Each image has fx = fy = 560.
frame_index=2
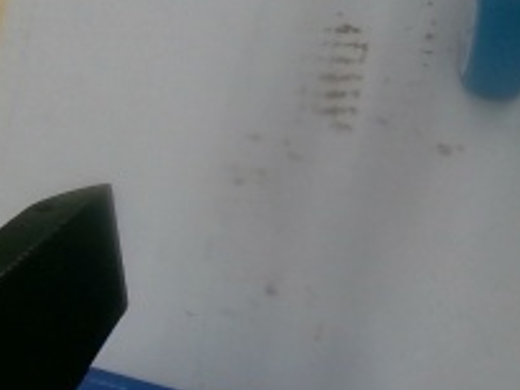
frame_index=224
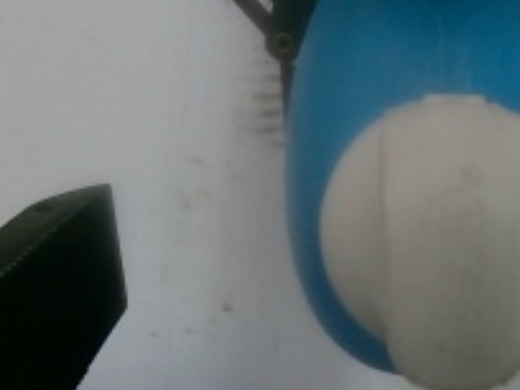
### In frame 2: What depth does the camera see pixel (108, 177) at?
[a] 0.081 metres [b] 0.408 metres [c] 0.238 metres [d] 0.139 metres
b

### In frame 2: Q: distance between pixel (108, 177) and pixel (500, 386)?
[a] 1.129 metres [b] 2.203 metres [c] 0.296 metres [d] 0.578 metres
c

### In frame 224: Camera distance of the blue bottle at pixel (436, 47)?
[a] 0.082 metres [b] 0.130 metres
a

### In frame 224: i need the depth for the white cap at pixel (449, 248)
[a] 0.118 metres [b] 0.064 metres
b

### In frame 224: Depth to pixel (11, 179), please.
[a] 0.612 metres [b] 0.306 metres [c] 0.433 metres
c

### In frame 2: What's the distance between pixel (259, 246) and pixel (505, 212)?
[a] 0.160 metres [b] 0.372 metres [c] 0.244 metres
a

